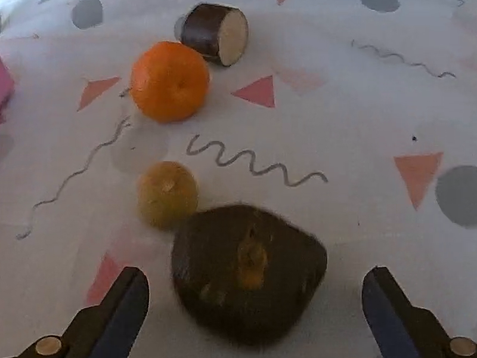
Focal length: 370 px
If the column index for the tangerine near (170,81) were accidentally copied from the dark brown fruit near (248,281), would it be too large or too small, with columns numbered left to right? too large
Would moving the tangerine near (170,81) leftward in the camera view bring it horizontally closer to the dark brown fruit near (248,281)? no
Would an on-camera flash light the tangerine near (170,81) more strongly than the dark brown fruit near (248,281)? no
